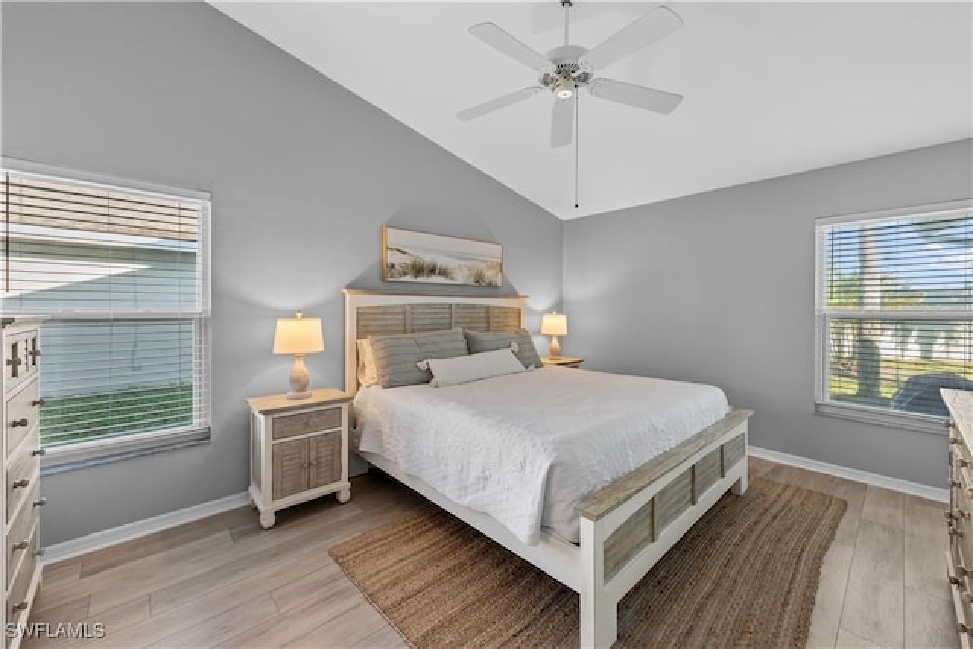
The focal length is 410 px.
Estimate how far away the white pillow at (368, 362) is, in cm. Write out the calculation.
Endpoints: (364, 338), (368, 386)
True span ≈ 36.8 cm
Span in pixels = √((368 - 364)² + (386 - 338)²) = 48 px
Depth = focal length × true span / span in pixels = 410 × 36.8 / 48 = 314.3 cm
